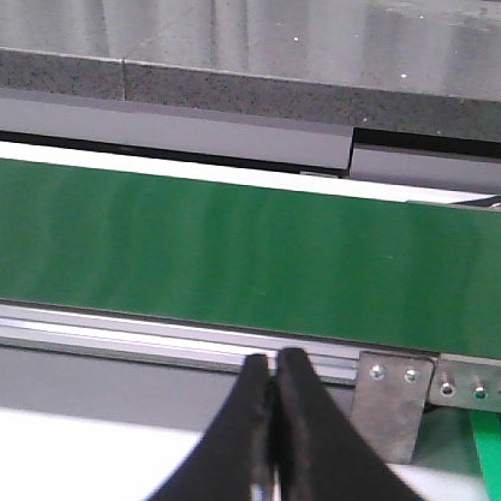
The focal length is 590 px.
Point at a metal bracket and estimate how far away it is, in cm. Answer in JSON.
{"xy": [391, 381], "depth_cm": 27.6}
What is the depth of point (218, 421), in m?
0.087
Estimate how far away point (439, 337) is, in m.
0.280
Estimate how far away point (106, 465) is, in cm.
28.9
